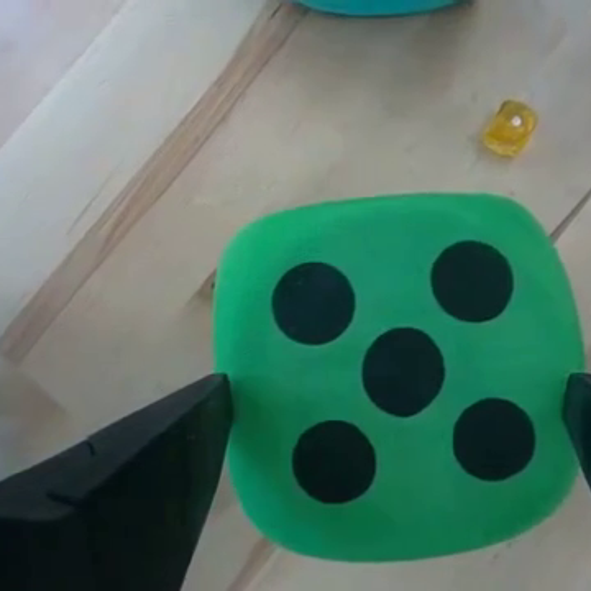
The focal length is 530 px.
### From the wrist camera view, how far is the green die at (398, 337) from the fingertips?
1.2 cm

